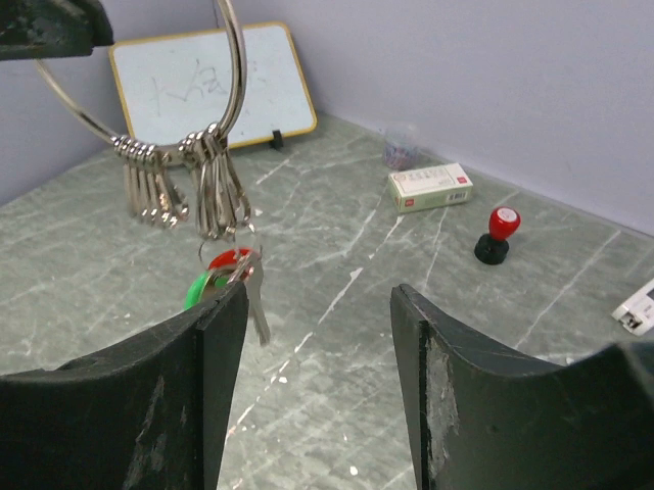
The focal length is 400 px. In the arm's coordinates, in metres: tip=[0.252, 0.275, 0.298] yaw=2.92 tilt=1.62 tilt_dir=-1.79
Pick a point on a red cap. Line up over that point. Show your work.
Red cap: pixel (496, 235)
Where the gripper would land: (332, 474)
Error right in the image ≈ 0.203 m
Error up in the image ≈ 0.257 m
Image right, in the arm's axes = (cos(yaw), sin(yaw)) = (cos(2.92), sin(2.92)) = (-0.976, 0.220)
Image up, in the arm's axes = (-sin(yaw), cos(yaw)) = (-0.220, -0.976)
Move = error right × image right + error up × image up = 0.203 × (-0.976, 0.220) + 0.257 × (-0.220, -0.976) = (-0.255, -0.206) m
Goal = tip + move = (0.252, 0.275) + (-0.255, -0.206) = (-0.003, 0.069) m
Distance to move = √((-0.255)² + (-0.206)²) = 0.328 m
Lined up already (within 0.02 m)? 0.328 ≥ 0.02, so no
